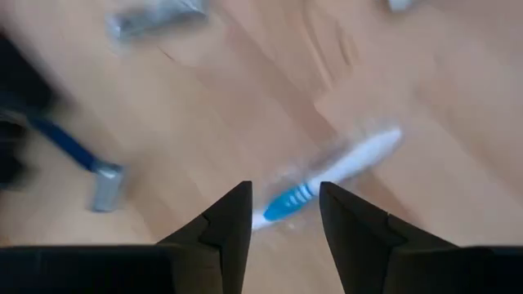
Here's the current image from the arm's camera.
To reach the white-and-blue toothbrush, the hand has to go right.
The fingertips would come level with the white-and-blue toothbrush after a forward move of 4.9 cm.
